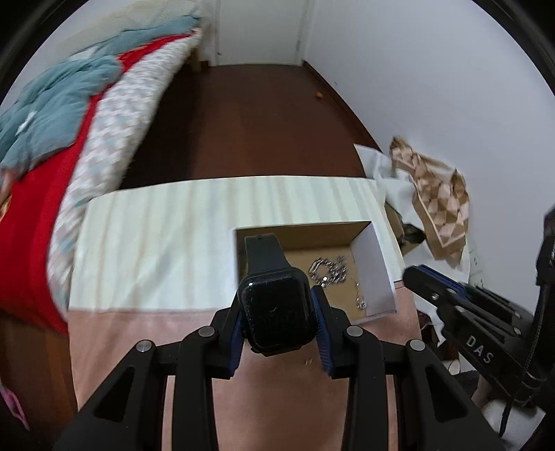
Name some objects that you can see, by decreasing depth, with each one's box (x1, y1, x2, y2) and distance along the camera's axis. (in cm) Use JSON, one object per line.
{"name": "brown patterned paper bag", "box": [390, 137, 469, 262], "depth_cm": 58.6}
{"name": "silver necklace", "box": [308, 255, 366, 310], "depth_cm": 28.7}
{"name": "white cardboard box", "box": [235, 221, 397, 324], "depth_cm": 26.7}

